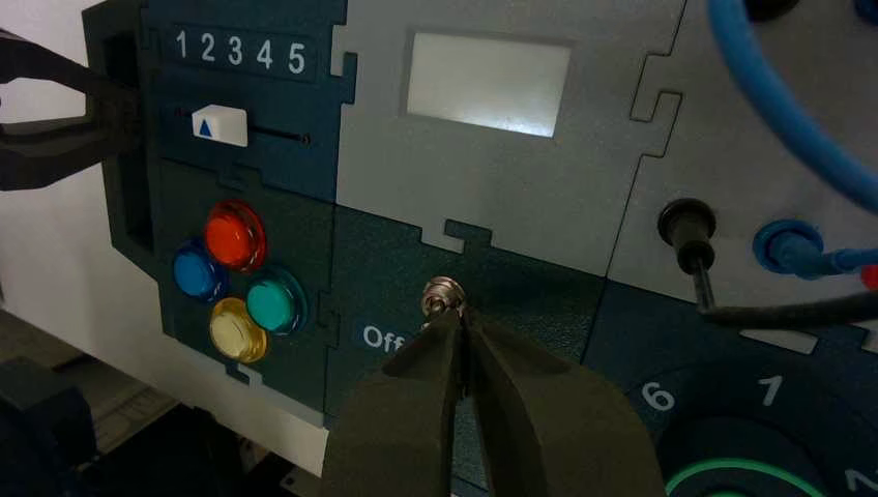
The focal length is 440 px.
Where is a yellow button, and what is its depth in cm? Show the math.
Location: (239, 339)
Edge pixels: (216, 305), (255, 361)
Apparent span = √((255 - 216)² + (361 - 305)²) = 68 px
Physical span ≈ 3.2 cm
Depth = focal length · physical span / apparent span = 440 · 3.2 / 68 = 20.7 cm
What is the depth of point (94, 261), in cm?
40.6
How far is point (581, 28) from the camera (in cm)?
11.7
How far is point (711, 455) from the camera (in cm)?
11.3
